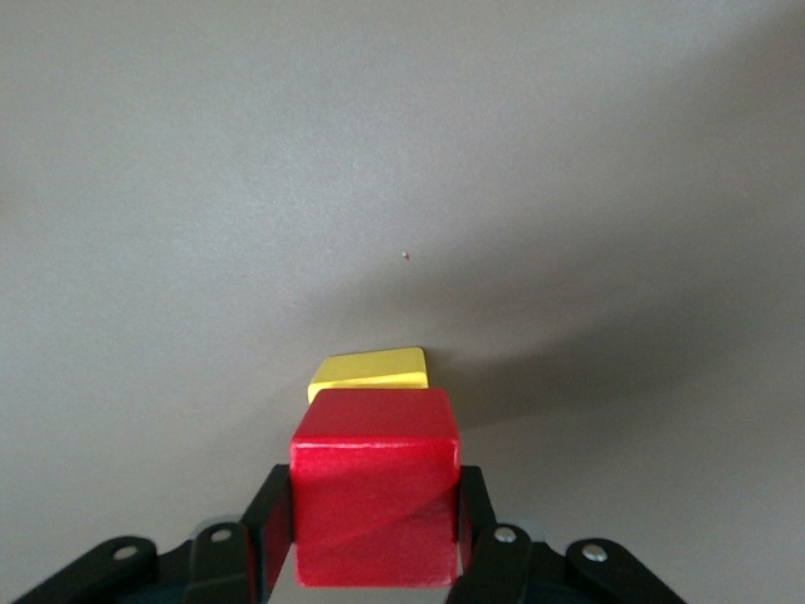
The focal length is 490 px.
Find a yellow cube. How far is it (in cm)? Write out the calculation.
Location: (370, 366)
Endpoints: (311, 380), (426, 365)
Apparent size = sqrt((426 - 311)^2 + (380 - 365)^2) = 116 px
True size: about 5.0 cm
Depth = focal length * true size / apparent size = 490 * 5.0 / 116 = 21.1 cm
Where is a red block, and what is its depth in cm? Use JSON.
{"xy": [375, 485], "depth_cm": 15.0}
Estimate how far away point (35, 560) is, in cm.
26.0
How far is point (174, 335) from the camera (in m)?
0.243
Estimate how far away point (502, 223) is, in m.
0.237
